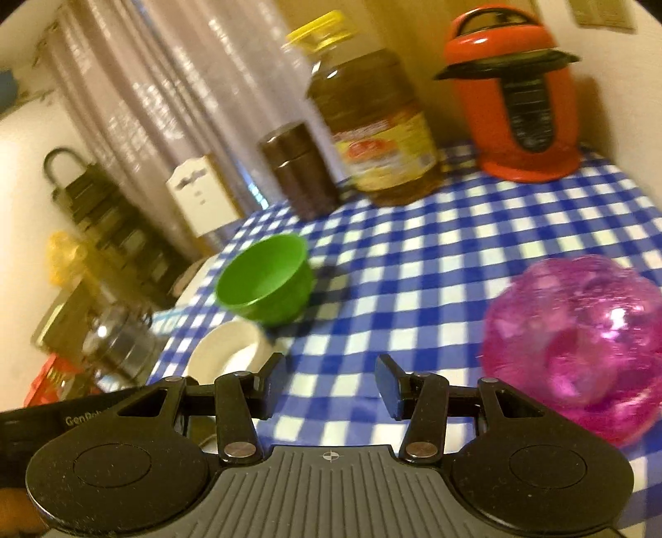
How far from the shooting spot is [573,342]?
211 mm

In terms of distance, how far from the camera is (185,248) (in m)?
2.17

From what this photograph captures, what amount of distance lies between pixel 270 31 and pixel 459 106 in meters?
1.12

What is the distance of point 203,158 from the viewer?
1.31m

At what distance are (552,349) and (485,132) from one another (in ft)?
1.13

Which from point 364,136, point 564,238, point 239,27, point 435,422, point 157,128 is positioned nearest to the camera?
point 435,422

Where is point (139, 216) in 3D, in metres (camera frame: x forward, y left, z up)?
(1.998, 1.450, 0.533)

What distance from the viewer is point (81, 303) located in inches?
46.06

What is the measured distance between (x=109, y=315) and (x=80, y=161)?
67.16 inches

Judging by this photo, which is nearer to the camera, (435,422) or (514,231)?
(435,422)

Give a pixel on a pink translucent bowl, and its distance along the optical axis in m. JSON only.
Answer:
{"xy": [573, 346], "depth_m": 0.210}

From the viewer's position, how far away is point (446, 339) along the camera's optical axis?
0.29m

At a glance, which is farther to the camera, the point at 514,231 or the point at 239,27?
the point at 239,27

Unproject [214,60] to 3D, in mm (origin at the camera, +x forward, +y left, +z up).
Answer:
(1171, 579, 1136)

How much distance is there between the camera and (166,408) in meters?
0.07

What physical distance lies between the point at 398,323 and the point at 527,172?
0.33m

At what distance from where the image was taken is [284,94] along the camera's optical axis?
129.4cm

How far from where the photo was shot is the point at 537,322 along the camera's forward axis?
235 millimetres
